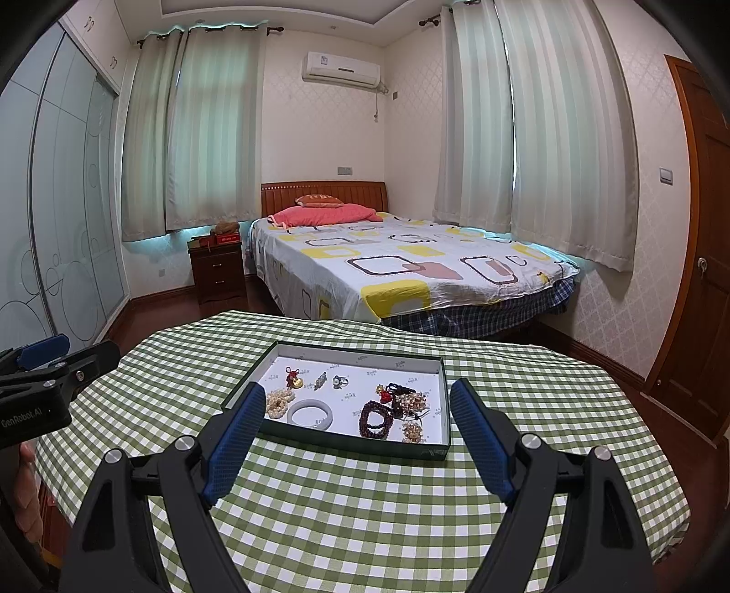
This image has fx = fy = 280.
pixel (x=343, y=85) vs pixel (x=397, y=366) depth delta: 173.6 cm.
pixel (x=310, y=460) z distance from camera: 32.6 cm.
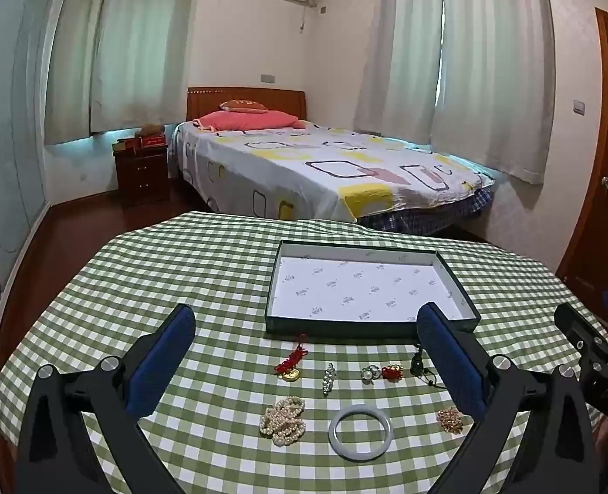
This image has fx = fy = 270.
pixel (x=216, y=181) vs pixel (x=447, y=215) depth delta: 18.8 cm.
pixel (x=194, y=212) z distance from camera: 73.0 cm.
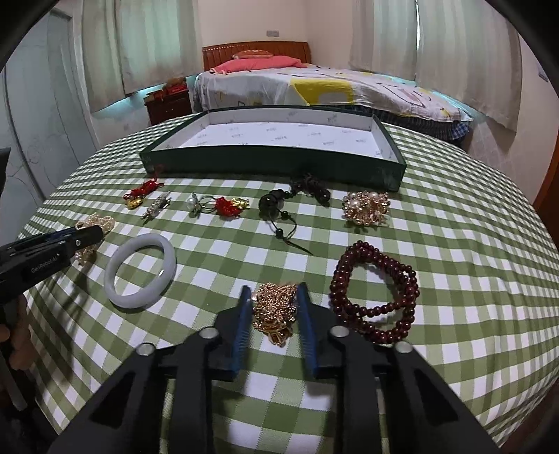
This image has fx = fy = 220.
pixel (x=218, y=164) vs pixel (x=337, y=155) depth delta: 4.3 cm.
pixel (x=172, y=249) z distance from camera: 15.1 cm.
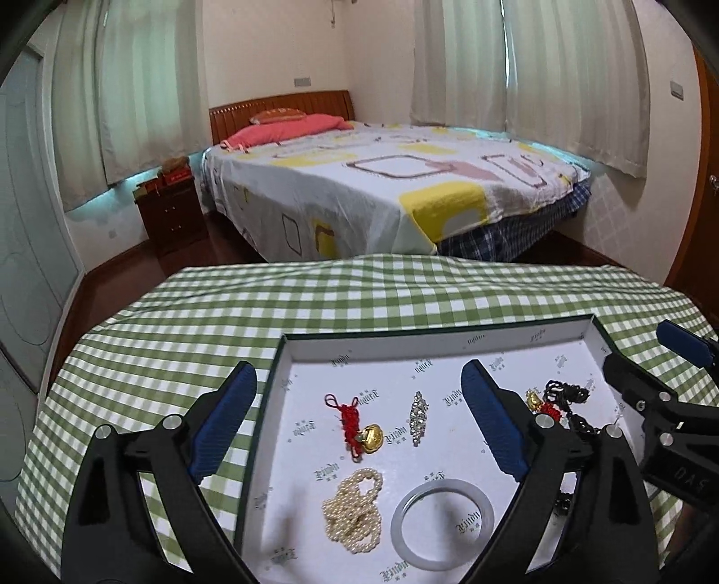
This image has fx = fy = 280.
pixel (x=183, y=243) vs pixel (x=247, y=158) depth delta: 61.7 cm.
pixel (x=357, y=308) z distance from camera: 30.9 cm.
